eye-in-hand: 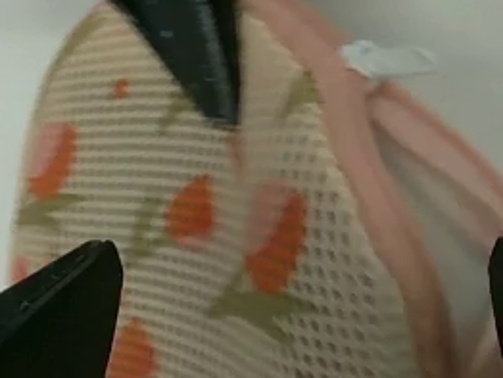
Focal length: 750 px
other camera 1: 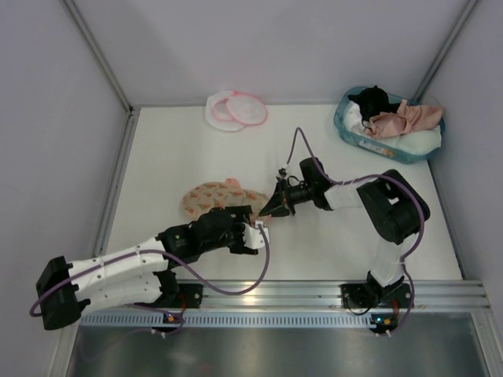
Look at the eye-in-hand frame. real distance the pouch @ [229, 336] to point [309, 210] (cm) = 3.8
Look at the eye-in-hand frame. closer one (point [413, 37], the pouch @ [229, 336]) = pouch @ [229, 336]
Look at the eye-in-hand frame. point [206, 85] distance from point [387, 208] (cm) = 5.7
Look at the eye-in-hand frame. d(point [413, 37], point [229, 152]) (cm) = 11.4
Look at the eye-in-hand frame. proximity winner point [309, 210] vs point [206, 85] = point [309, 210]
